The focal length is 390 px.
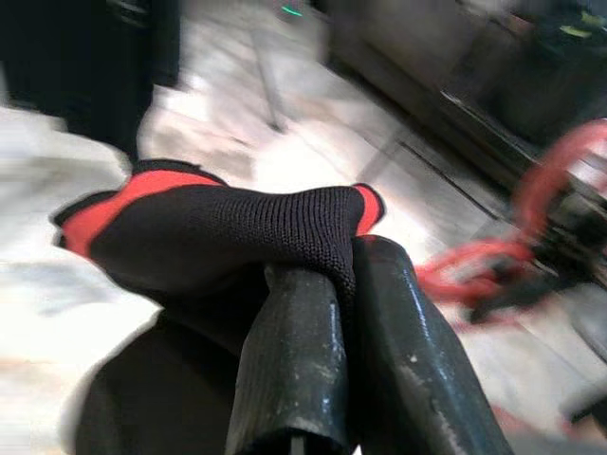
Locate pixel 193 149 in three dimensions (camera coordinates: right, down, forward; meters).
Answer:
(-0.328, -0.236, 1.109)

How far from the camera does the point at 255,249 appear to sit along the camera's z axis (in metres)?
0.08

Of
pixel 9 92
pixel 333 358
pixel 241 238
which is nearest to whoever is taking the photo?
pixel 333 358

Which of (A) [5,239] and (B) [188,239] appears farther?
(A) [5,239]

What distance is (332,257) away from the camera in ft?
0.22

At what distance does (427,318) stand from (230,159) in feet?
3.68

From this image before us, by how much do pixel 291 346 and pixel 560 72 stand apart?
1088 mm

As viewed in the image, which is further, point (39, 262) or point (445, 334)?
point (39, 262)

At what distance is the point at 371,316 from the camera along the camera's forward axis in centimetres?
6.1

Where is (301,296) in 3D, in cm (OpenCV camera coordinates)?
(-0.1, 1.1, 6.2)

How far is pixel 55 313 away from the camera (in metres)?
0.78

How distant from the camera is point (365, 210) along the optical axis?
8.3 cm

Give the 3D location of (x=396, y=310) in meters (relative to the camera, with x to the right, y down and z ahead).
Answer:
(0.014, 0.013, 0.060)

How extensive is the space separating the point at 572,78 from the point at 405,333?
3.524 feet

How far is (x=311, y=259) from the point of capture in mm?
67

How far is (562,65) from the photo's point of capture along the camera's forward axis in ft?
2.88

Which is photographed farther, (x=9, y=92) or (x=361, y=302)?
(x=9, y=92)

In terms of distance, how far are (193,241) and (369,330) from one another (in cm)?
5.1

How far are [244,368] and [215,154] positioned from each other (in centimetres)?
112.8

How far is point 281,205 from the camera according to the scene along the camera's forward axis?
3.12 inches

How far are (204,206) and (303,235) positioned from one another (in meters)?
0.03

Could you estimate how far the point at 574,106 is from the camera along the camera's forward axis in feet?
2.94

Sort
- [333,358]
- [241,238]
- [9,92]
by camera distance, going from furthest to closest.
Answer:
1. [9,92]
2. [241,238]
3. [333,358]
